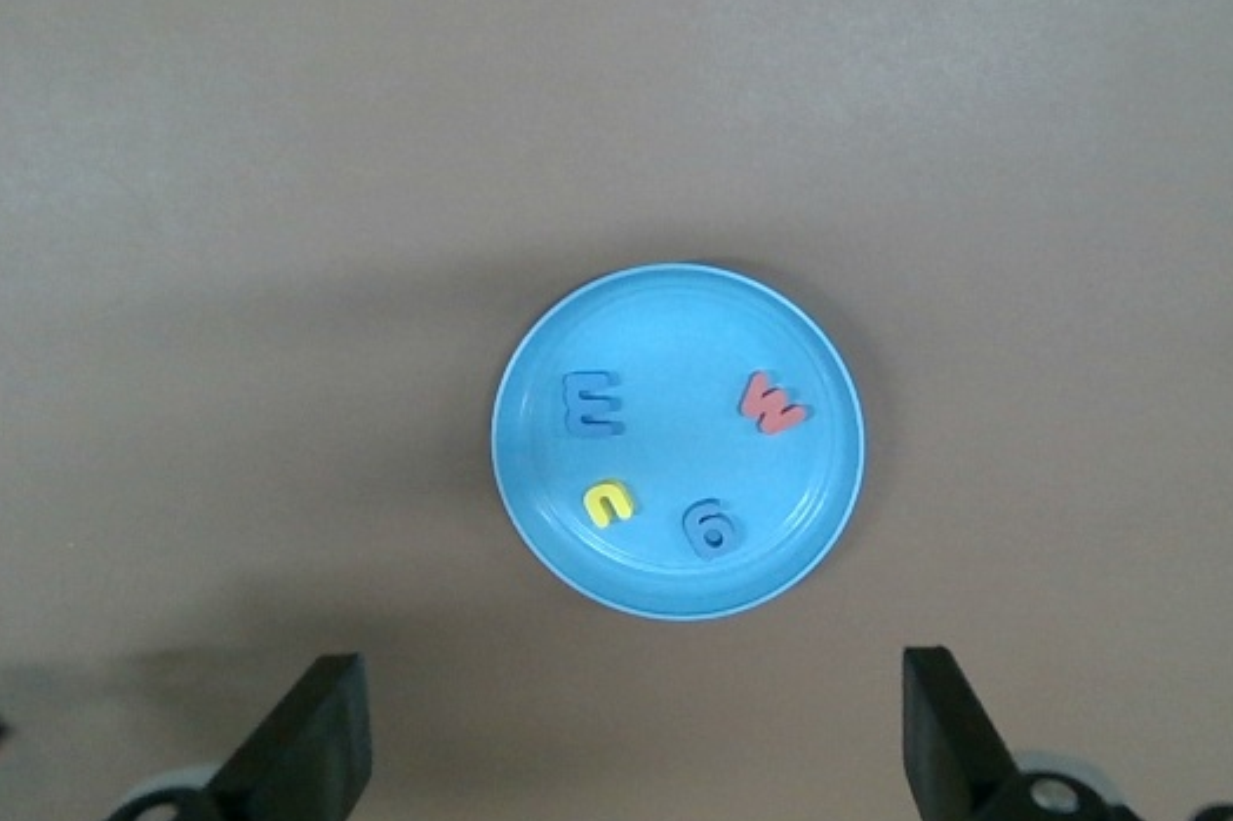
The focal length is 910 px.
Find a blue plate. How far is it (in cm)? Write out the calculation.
Pixel: (678, 422)
Endpoints: (492, 442), (862, 442)
Apparent size = 862 - 492 = 370 px
Physical size ≈ 19.6 cm
Depth = focal length · physical size / apparent size = 910 · 19.6 / 370 = 48.2 cm
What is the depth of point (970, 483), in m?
0.502
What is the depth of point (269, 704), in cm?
55.3
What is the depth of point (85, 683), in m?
0.556
